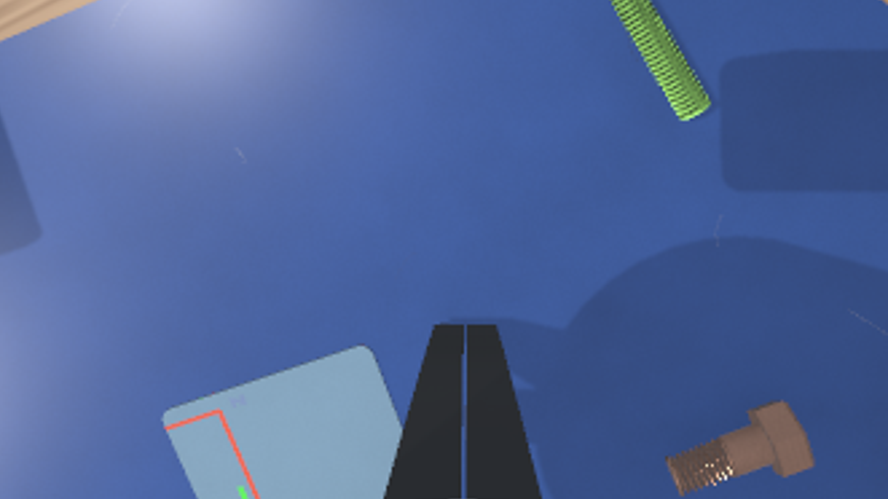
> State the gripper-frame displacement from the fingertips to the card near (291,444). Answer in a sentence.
The fingertips will meet the card near (291,444) after a gripper-frame move of 43 millimeters left, 31 millimeters down and 5 millimeters forward.
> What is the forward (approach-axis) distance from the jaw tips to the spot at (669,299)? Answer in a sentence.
For the fingertips to be even with the spot at (669,299), the arm must advance 8 millimeters.
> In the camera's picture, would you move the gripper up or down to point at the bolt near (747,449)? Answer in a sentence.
In the camera picture, the jaws need to travel toward the bolt near (747,449) by going down.
